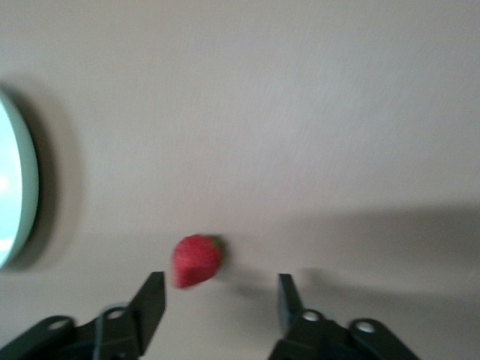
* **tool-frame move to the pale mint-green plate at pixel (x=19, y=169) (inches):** 7 to the left, then 2 up, then 4 forward
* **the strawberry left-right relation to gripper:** left
